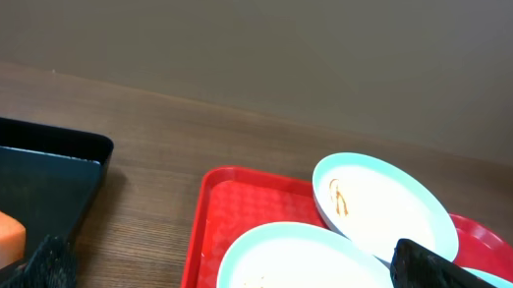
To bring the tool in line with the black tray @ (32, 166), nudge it left.
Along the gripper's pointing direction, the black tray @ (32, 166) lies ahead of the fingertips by 9.0 inches.
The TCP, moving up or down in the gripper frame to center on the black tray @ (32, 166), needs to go 4.0 inches down.
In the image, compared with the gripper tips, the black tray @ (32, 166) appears higher.
